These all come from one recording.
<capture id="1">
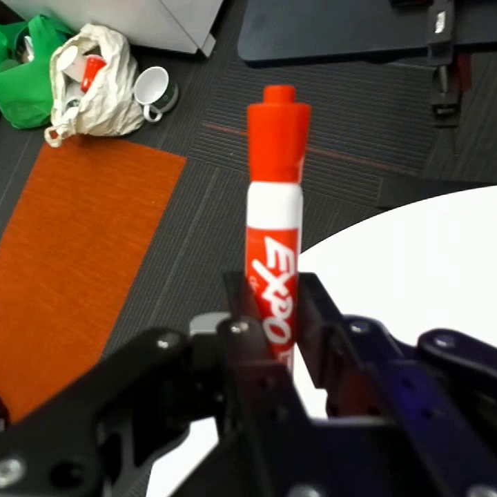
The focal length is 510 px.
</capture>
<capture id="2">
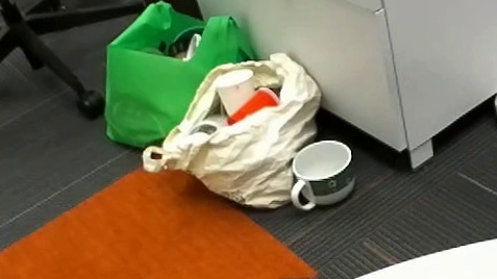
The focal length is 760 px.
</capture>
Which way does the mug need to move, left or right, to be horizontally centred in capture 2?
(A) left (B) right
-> A
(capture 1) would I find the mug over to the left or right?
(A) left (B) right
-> A
